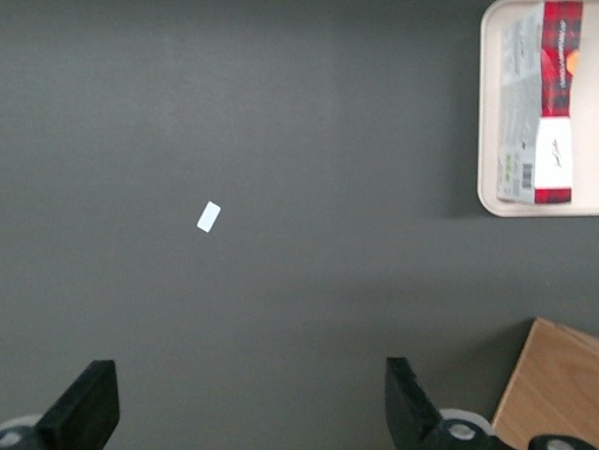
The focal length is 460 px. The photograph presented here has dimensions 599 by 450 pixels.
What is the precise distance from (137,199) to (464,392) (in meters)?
0.507

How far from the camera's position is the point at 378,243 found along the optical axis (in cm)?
60.4

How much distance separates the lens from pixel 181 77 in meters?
0.573

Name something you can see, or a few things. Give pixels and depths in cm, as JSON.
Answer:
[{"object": "box", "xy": [540, 103], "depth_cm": 48.4}, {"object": "small white tag", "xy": [208, 218], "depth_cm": 59.6}, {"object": "wooden cabinet", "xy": [581, 398], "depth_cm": 50.0}]

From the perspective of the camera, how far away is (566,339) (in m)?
0.549

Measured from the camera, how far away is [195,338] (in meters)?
0.616

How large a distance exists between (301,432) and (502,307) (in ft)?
1.048

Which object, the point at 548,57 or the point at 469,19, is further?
the point at 469,19

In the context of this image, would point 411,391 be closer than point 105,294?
Yes

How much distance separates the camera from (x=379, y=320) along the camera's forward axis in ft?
2.023

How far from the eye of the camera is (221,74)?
0.573 meters

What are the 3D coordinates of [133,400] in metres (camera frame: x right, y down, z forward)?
(-0.229, 0.242, 0.627)

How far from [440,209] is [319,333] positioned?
0.228 metres

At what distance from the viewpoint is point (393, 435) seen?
0.453 feet

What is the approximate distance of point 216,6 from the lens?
563 millimetres

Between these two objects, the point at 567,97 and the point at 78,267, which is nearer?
the point at 567,97

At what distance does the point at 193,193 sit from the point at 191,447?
0.352 meters

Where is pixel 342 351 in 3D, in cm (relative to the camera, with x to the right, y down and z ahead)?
(5.7, 16.9, 62.1)
